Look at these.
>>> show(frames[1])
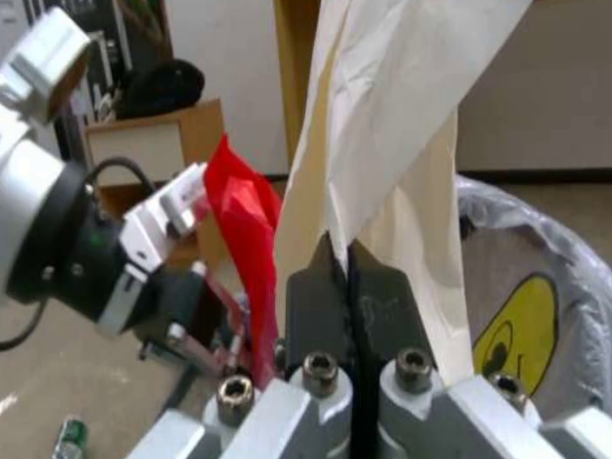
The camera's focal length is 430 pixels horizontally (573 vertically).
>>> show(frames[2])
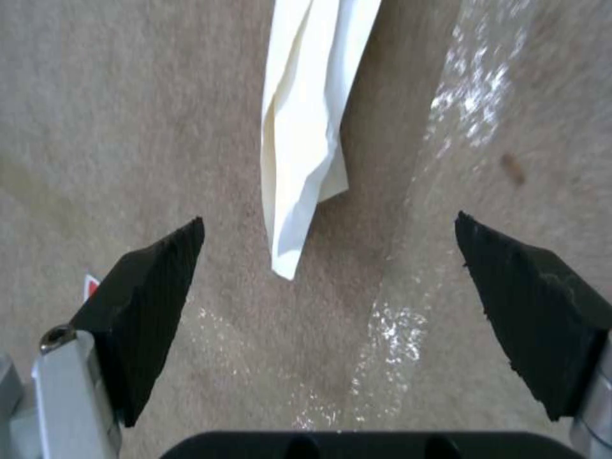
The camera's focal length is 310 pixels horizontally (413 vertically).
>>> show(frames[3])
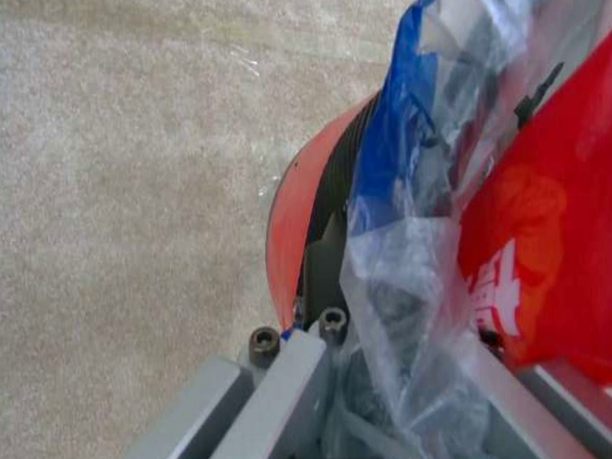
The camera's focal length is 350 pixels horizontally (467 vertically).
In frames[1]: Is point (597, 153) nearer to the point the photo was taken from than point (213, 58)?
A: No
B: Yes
B
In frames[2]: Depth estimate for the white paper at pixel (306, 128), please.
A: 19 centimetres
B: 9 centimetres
A
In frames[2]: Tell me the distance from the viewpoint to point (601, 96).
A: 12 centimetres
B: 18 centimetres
B
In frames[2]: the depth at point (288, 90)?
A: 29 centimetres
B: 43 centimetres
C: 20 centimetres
C
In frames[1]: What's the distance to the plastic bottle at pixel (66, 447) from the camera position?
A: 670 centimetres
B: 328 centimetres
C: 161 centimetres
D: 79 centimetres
D
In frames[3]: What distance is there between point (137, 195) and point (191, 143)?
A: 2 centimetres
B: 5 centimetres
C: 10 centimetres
C
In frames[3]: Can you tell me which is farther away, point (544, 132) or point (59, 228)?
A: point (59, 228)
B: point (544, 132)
A
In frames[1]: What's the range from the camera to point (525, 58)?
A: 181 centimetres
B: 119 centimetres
A
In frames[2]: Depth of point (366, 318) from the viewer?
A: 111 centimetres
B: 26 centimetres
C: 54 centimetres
B
